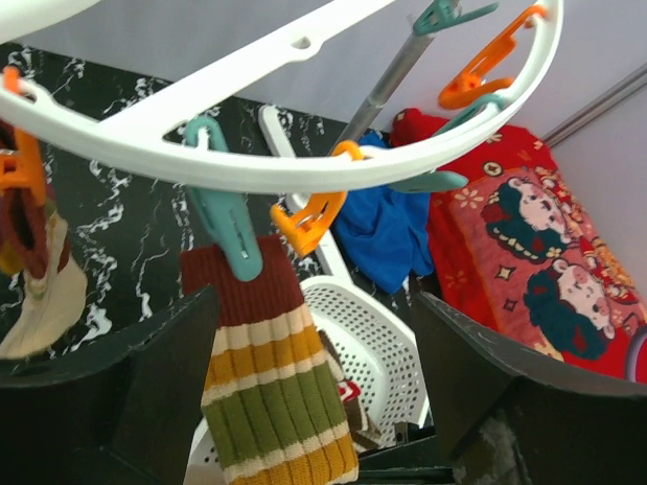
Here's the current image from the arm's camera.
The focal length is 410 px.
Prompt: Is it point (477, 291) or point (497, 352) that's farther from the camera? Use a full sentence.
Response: Between point (477, 291) and point (497, 352), the object deeper in the scene is point (477, 291).

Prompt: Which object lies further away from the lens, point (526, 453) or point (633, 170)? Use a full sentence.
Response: Ranking point (526, 453) and point (633, 170) by depth, the farther comes out as point (633, 170).

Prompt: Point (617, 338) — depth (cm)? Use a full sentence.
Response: From where the picture was taken, point (617, 338) is about 68cm away.

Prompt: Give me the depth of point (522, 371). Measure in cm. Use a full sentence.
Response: Point (522, 371) has a depth from the camera of 8cm.

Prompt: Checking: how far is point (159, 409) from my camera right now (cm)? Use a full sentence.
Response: The camera is separated from point (159, 409) by 9cm.

